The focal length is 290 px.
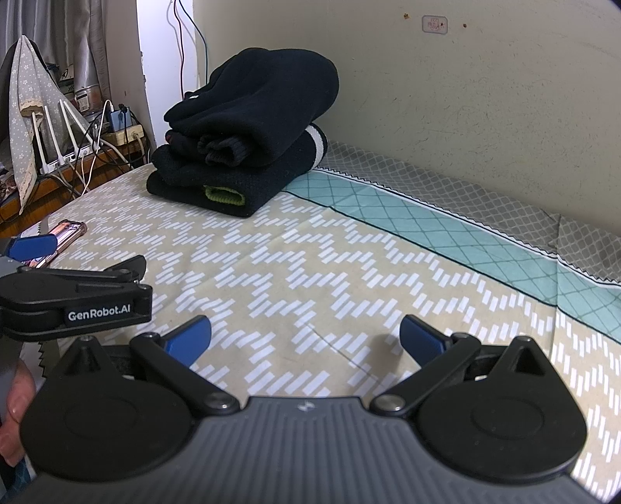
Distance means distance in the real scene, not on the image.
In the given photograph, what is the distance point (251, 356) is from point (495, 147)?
31.7cm

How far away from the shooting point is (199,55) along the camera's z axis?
48.8 centimetres

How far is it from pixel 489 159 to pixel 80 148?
80.8 cm

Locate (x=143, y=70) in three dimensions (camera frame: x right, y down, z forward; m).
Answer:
(-0.355, -0.400, 0.433)

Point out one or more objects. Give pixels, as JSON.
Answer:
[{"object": "sheet", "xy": [310, 267]}]

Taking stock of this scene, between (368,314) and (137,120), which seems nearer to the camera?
(368,314)

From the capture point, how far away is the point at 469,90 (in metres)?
0.246

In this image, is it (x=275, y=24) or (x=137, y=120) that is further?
(x=137, y=120)

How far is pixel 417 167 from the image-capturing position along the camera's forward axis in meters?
0.346

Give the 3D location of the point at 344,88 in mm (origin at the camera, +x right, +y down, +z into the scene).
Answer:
(46, -245, 358)

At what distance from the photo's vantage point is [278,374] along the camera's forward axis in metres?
0.144

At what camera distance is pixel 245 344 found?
6.32 inches

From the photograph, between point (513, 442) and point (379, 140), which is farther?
point (379, 140)

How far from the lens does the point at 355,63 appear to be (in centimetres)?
32.4

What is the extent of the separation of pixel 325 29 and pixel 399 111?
0.170 metres

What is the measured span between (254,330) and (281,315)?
19 mm

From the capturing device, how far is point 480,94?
0.239 m

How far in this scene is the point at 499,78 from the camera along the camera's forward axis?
0.212m
